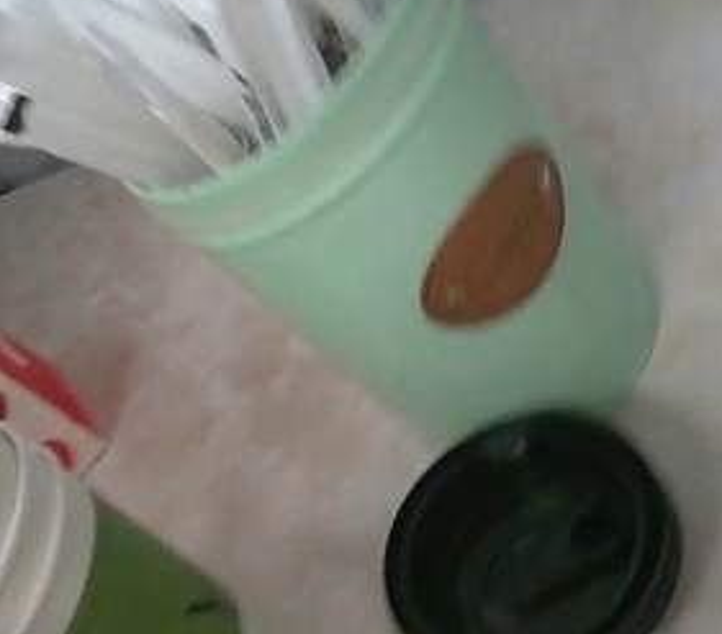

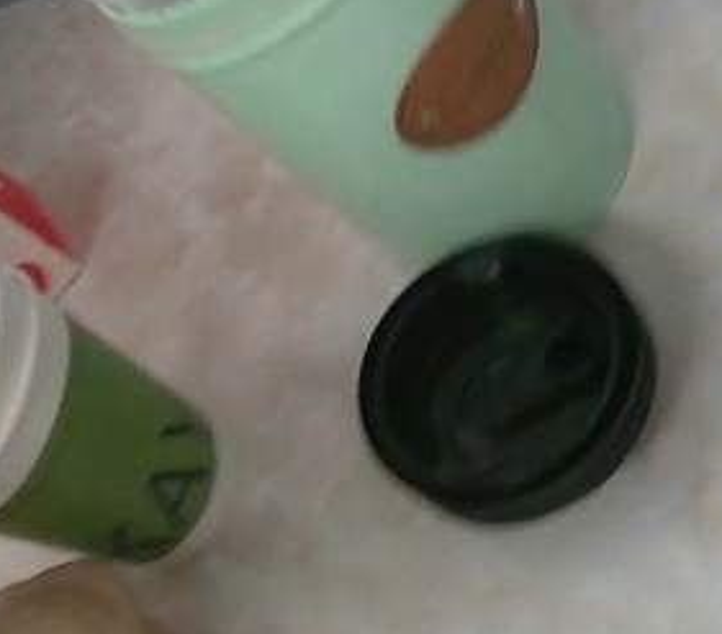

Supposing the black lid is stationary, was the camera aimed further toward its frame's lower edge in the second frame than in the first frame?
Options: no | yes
yes
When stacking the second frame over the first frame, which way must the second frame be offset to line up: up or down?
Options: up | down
down
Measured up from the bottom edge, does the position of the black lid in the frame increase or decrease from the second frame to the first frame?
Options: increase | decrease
decrease
